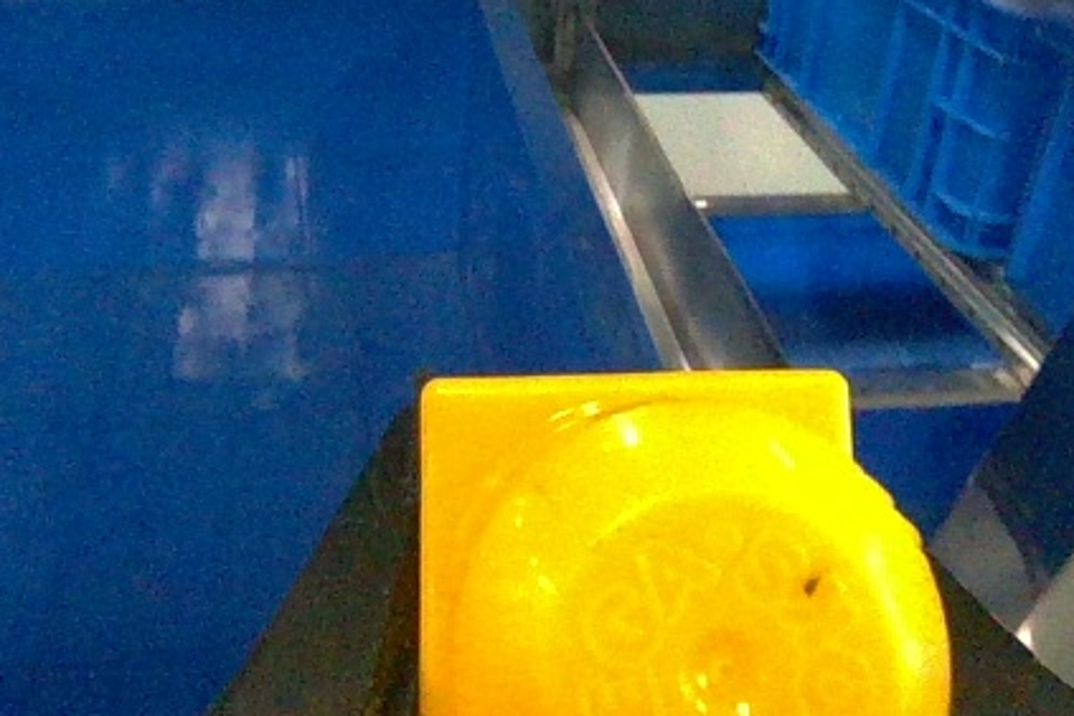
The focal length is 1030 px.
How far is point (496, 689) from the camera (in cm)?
5.9
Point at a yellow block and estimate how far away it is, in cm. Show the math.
Position in the image: (681, 600)
Endpoints: (422, 587), (938, 587)
Span in the image = 938 - 422 = 516 px
Actual span ≈ 3.3 cm
Depth = focal length × actual span / span in the image = 1030 × 3.3 / 516 = 6.6 cm
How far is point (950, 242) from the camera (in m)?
0.672
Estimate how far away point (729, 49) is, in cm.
102.8
